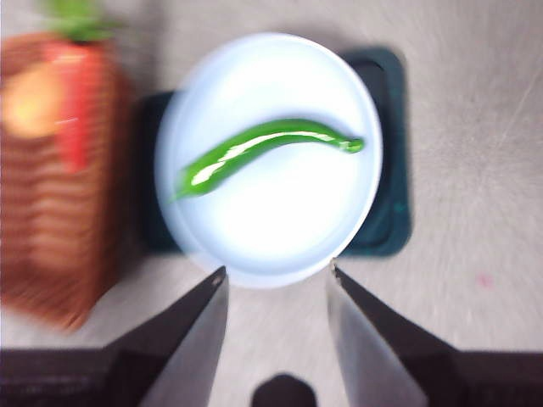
Measuring x from the photo's centre, increasing to the right, is the black tray seen at [383, 233]'s horizontal error negative or positive? positive
Which side edge of the image is the black tray seen at [383, 233] not close to, right or left? left
